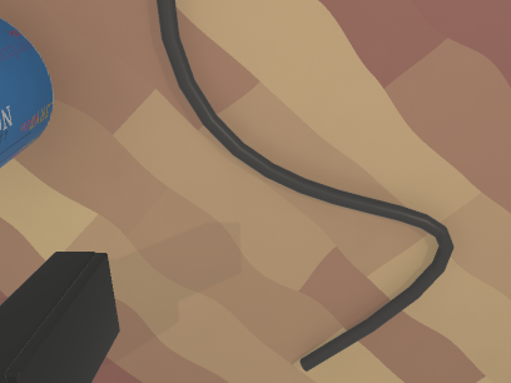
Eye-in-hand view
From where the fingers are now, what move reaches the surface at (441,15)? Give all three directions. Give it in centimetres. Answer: Right: 3.9 cm, then up: 4.9 cm, then forward: 9.0 cm.
